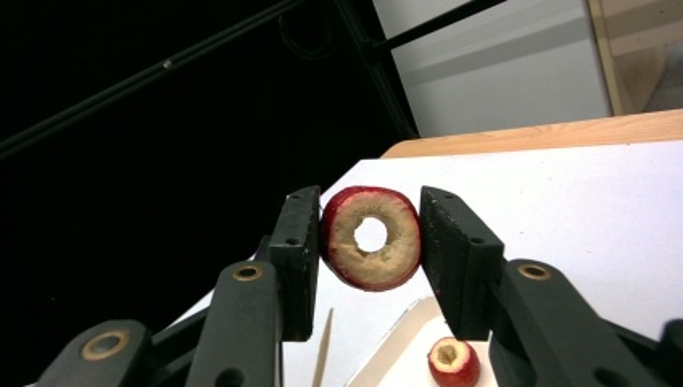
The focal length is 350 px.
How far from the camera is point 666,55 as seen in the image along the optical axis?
4.470ft

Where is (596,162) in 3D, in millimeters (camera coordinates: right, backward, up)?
(241, -327, 29)

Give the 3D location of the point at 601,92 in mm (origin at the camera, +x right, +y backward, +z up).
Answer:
(938, -1250, 361)

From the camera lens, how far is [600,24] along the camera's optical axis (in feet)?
3.684

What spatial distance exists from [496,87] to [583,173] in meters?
1.302

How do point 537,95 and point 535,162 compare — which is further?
point 537,95

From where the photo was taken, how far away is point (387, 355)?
0.255 metres

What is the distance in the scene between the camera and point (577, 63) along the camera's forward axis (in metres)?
1.243

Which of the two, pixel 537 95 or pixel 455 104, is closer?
pixel 537 95

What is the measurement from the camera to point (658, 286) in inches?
8.25

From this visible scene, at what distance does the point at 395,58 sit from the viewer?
67.10 inches

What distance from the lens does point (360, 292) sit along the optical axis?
0.346 meters

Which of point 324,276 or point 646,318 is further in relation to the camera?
point 324,276

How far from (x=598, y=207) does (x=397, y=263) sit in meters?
0.275

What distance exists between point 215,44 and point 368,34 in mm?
631

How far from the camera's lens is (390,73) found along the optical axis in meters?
1.656

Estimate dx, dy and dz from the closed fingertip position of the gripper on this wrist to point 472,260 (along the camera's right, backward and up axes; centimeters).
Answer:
(1.8, 4.2, -0.7)

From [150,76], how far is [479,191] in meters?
1.065

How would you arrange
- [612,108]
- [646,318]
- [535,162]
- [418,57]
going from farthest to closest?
[418,57]
[612,108]
[535,162]
[646,318]

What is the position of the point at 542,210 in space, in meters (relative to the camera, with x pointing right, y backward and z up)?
(0.180, -0.312, -0.016)

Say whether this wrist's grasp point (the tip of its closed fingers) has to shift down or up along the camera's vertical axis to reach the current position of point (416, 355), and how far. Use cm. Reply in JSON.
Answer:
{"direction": "down", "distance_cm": 11.0}

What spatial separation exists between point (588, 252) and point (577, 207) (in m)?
0.055

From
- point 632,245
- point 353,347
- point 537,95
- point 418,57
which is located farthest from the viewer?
point 418,57

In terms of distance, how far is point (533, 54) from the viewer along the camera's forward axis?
1.313 m

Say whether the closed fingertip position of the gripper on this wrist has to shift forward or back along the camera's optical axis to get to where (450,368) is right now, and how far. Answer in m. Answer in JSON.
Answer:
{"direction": "forward", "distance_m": 0.096}

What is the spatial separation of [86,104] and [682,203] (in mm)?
1253

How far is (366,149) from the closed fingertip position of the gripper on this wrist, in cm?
146.1
